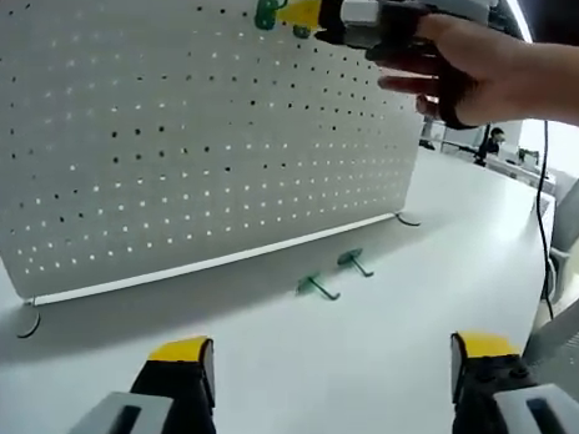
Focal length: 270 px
farther one between the tabletop at (x=340, y=361) and the spot at (x=383, y=91)	The spot at (x=383, y=91).
the tabletop at (x=340, y=361) / the perforated mounting plate at (x=190, y=122) distance	28 centimeters.
distance from camera to the spot at (x=302, y=187)	37 centimeters.
distance from camera to the perforated mounting plate at (x=190, y=122)	25 centimeters.
the spot at (x=261, y=180)–the spot at (x=492, y=329) distance	36 centimeters.
depth to the spot at (x=261, y=180)	33 centimeters.
camera depth of the spot at (x=492, y=329)	24 centimeters.
